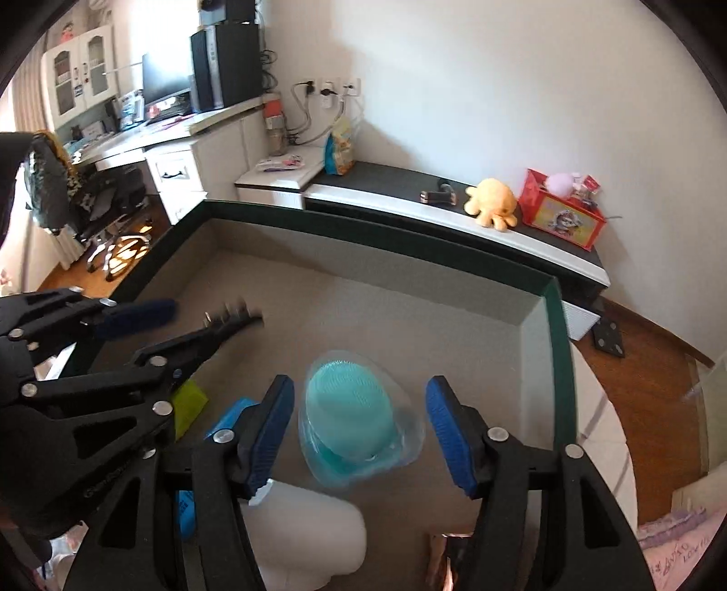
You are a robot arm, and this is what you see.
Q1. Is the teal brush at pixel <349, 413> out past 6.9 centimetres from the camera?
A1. Yes

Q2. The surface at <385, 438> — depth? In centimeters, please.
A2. 11.5

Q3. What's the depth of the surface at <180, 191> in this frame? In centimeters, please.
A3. 82.2

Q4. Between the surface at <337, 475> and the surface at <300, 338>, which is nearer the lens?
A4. surface at <337, 475>

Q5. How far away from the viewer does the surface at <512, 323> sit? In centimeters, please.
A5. 18.9

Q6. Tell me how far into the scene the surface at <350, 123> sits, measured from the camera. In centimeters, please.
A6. 97.8

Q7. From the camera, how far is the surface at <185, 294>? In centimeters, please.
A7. 19.8

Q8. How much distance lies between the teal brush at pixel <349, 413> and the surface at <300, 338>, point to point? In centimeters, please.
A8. 7.5

